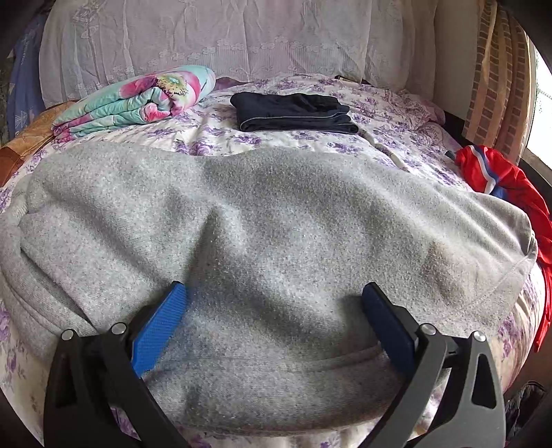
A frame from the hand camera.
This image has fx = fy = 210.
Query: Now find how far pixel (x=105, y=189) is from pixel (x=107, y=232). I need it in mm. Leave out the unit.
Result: 27
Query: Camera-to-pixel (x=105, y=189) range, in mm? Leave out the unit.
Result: 96
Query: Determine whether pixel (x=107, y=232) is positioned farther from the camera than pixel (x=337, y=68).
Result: no
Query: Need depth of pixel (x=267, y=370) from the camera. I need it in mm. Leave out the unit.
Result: 81
